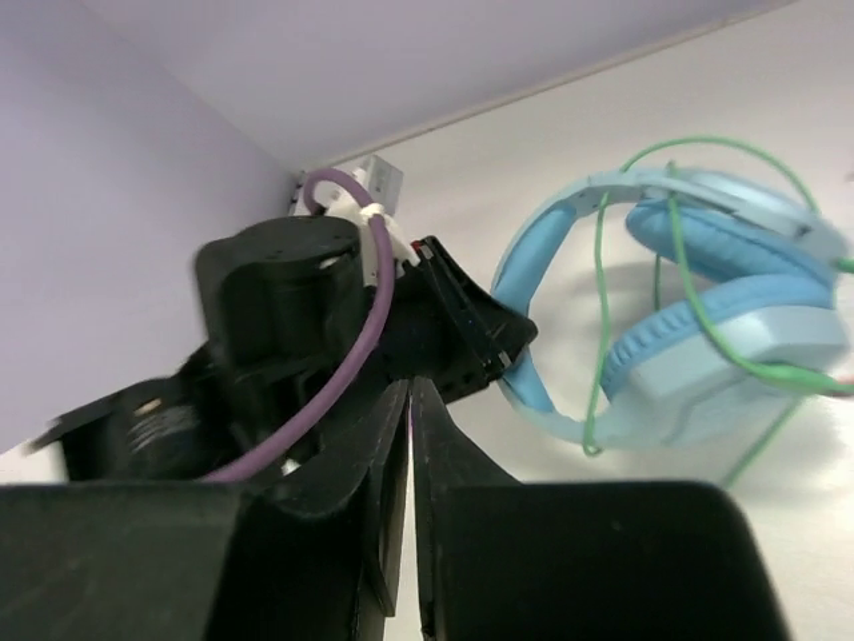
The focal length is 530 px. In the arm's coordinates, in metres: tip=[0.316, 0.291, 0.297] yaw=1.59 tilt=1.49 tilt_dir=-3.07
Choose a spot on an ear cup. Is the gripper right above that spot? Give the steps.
Ear cup: at (745, 294)
Where the gripper would land: (667, 549)
Error right in the picture ≈ 0.090 m
Error up in the picture ≈ 0.075 m
Picture right, in the arm's axes = (cos(yaw), sin(yaw)) = (cos(1.59), sin(1.59)) = (-0.019, 1.000)
Picture up, in the arm's axes = (-sin(yaw), cos(yaw)) = (-1.000, -0.019)
Move = error right × picture right + error up × picture up = 0.090 × (-0.019, 1.000) + 0.075 × (-1.000, -0.019) = (-0.077, 0.089) m
New position = tip + move = (0.316, 0.291) + (-0.077, 0.089) = (0.239, 0.380) m
Distance to move = √((-0.077)² + 0.089²) = 0.118 m
Lined up (within 0.02 m)? 0.118 ≥ 0.02, so no
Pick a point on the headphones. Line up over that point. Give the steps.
Headphones: at (730, 357)
Where the gripper would land: (667, 549)
Error right in the picture ≈ 0.076 m
Error up in the picture ≈ 0.048 m
Picture right, in the arm's axes = (cos(yaw), sin(yaw)) = (cos(1.59), sin(1.59)) = (-0.019, 1.000)
Picture up, in the arm's axes = (-sin(yaw), cos(yaw)) = (-1.000, -0.019)
Move = error right × picture right + error up × picture up = 0.076 × (-0.019, 1.000) + 0.048 × (-1.000, -0.019) = (-0.049, 0.075) m
New position = tip + move = (0.316, 0.291) + (-0.049, 0.075) = (0.267, 0.366) m
Distance to move = √((-0.049)² + 0.075²) = 0.090 m
Lined up before moving (within 0.02 m)? 0.090 ≥ 0.02, so no
